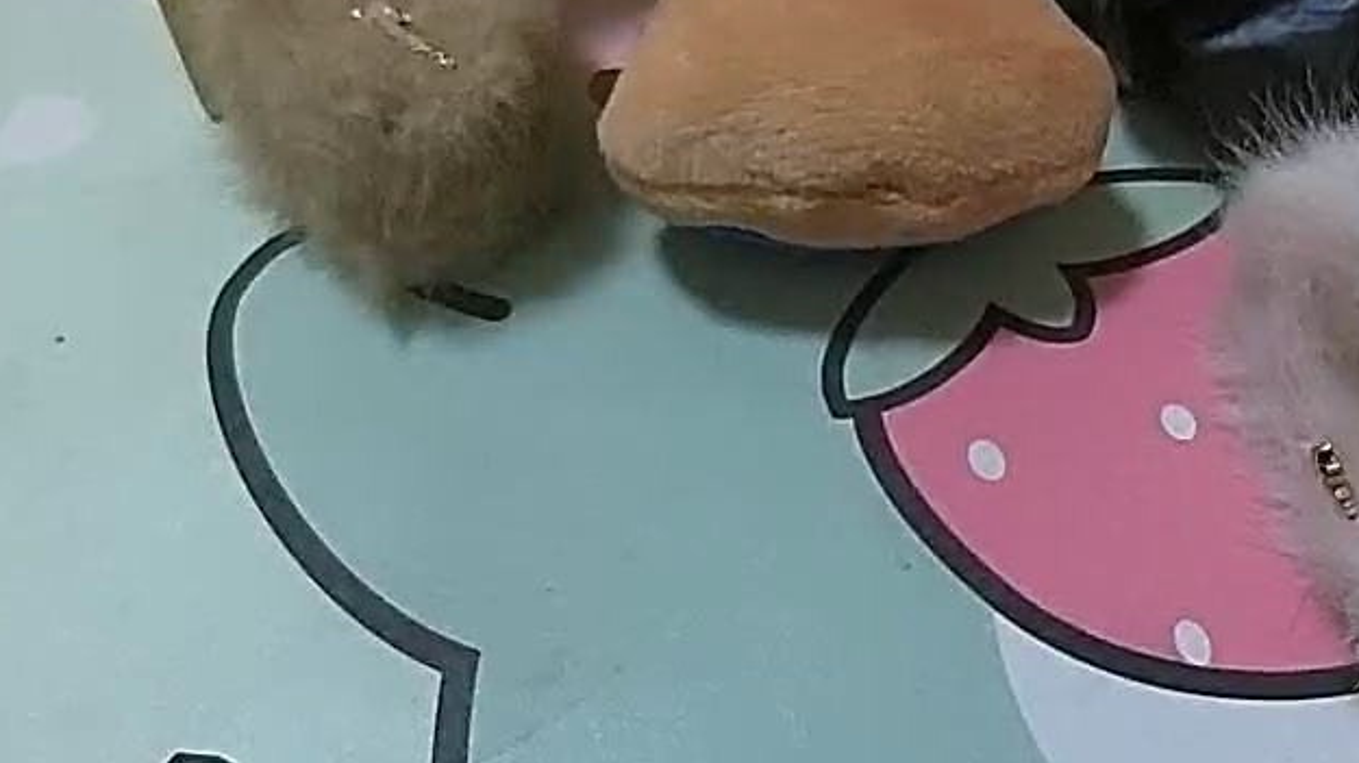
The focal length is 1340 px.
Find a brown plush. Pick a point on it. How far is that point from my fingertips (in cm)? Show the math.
Where the fingertips would meet: at (841, 732), depth: about 13.1 cm
Brown plush: at (851, 77), depth: about 12.9 cm
Ahead = object depth - fingertip depth = 12.9 - 13.1 = -0.2 cm
Right of the fingertips: about 0.1 cm
Down from the fingertips: about -6.5 cm
Straight-line distance = sqrt(ahead^2 + right^2 + down^2) = sqrt((-0.2)^2 + 0.1^2 + (-6.5)^2) = 6.5 cm
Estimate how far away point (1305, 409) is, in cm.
12.3
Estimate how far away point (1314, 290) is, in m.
0.116
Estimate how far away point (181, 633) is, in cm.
12.4
